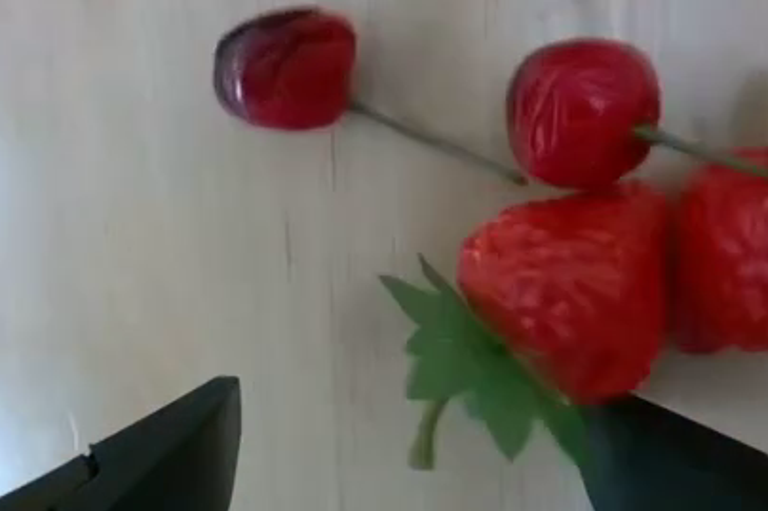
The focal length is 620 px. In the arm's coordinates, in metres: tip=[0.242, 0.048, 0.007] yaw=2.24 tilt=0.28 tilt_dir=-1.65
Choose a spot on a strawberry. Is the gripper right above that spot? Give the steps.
Strawberry: at (550, 340)
Going straight down, the gripper lands at: (413, 390)
Offset right in the image ≈ 0.022 m
Offset up in the image ≈ 0.016 m
Image right, in the arm's axes = (cos(yaw), sin(yaw)) = (cos(2.24), sin(2.24)) = (-0.620, 0.784)
Image up, in the arm's axes = (-sin(yaw), cos(yaw)) = (-0.784, -0.620)
Move = offset right · image right + offset up · image up = 0.022 · (-0.620, 0.784) + 0.016 · (-0.784, -0.620) = (-0.026, 0.007) m
New position = tip + move = (0.242, 0.048) + (-0.026, 0.007) = (0.216, 0.055) m
Length of the move = √((-0.026)² + 0.007²) = 0.027 m
Lined up (within 0.02 m)? 0.027 ≥ 0.02, so no
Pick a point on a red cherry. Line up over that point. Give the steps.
Red cherry: at (584, 82)
Going straight down, the gripper lands at: (413, 390)
Offset right in the image ≈ 0.025 m
Offset up in the image ≈ 0.053 m
Image right, in the arm's axes = (cos(yaw), sin(yaw)) = (cos(2.24), sin(2.24)) = (-0.620, 0.784)
Image up, in the arm's axes = (-sin(yaw), cos(yaw)) = (-0.784, -0.620)
Move = offset right · image right + offset up · image up = 0.025 · (-0.620, 0.784) + 0.053 · (-0.784, -0.620) = (-0.057, -0.013) m
New position = tip + move = (0.242, 0.048) + (-0.057, -0.013) = (0.185, 0.035) m
Length of the move = √((-0.057)² + (-0.013)²) = 0.058 m
Lined up already (within 0.02 m)? 0.058 ≥ 0.02, so no
